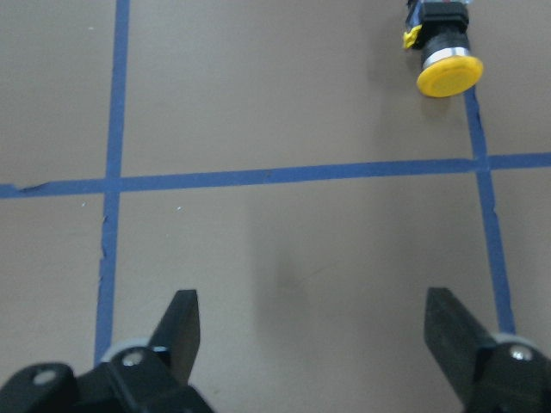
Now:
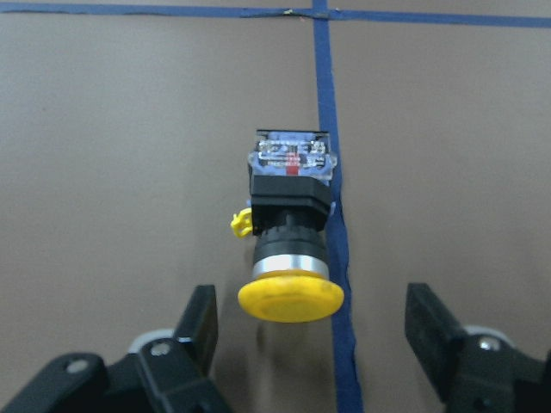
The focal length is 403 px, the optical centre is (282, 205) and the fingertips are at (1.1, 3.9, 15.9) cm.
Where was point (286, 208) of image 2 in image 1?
[443, 23]
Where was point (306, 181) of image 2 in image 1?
[456, 5]
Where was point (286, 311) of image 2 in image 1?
[447, 84]
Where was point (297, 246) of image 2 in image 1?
[453, 42]
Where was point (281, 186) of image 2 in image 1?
[442, 8]
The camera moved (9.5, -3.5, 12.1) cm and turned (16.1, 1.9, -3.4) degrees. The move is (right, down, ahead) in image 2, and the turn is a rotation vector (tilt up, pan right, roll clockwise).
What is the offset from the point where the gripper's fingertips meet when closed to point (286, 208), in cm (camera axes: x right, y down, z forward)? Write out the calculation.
In image 1: (443, 23)
Lens distortion: small
Corrected for the turn = (443, 23) rotated by (-16.1, -1.9, 3.4) degrees = (422, 157)
Parallax in x = 422 - 286 = 136 px
Pixels from centre = 422 - 282 = 140 px
Depth = (focal length * move right - pixels from centre * move ahead) / parallax = (403 * 9.5 - 140 * 12.1) / 136 = (3828.5 - 1694) / 136 = 2134.5 / 136 = 15.7 cm
Right of the camera = (x - centre x) * depth / focal length = (286 - 282) * 15.7 / 403 = 0.2 cm
Down from the camera = (y - centre y) * depth / focal length = (208 - 205) * 15.7 / 403 = 0.1 cm
From the fingertips = (right, down, depth) - fingertips = (0.2, 0.1, 15.7) - (1.1, 3.9, 15.9) = (-0.9, -3.8, -0.2) cm
Is that point where the fingertips would close? no
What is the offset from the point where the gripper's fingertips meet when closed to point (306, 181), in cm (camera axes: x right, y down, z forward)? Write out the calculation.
In image 1: (456, 5)
Lens distortion: small
Corrected for the turn = (456, 5) rotated by (-16.1, -1.9, 3.4) degrees = (433, 142)
Parallax in x = 433 - 306 = 127 px
Pixels from centre = 433 - 282 = 151 px
Depth = (focal length * move right - pixels from centre * move ahead) / parallax = (403 * 9.5 - 151 * 12.1) / 127 = (3828.5 - 1827.1) / 127 = 2001.4 / 127 = 15.8 cm
Right of the camera = (x - centre x) * depth / focal length = (306 - 282) * 15.8 / 403 = 0.9 cm
Down from the camera = (y - centre y) * depth / focal length = (181 - 205) * 15.8 / 403 = -0.9 cm
From the fingertips = (right, down, depth) - fingertips = (0.9, -0.9, 15.8) - (1.1, 3.9, 15.9) = (-0.2, -4.8, -0.1) cm
Is that point where the fingertips would close? no
